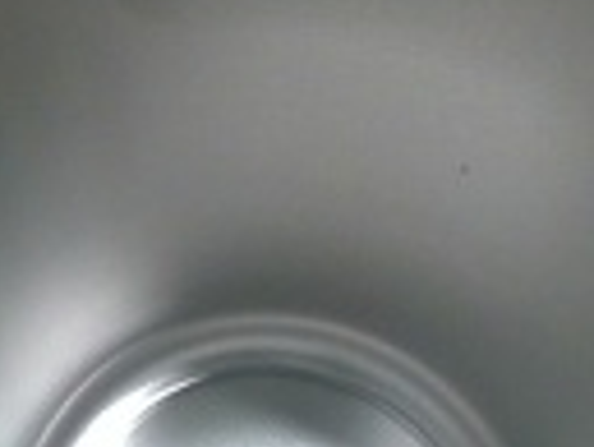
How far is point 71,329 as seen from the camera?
11.7cm

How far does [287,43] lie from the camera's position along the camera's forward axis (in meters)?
0.108

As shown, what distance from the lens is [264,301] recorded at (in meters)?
0.130

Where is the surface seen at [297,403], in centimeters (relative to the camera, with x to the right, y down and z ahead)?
(0.0, 2.2, 13.0)

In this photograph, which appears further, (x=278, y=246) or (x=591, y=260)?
(x=278, y=246)

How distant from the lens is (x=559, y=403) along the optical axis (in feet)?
0.367

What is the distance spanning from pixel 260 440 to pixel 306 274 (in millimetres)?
21

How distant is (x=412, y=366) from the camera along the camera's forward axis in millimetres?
128

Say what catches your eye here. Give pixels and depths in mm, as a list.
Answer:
- open steel cup [384, 237]: 121 mm

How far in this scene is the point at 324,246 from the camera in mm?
125

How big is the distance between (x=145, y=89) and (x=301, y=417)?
0.154 ft

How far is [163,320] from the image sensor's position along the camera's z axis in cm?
12.7

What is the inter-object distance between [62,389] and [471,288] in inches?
1.94

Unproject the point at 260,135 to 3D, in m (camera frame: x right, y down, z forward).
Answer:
(-0.004, -0.010, 0.115)

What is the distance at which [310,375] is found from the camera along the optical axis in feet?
0.433
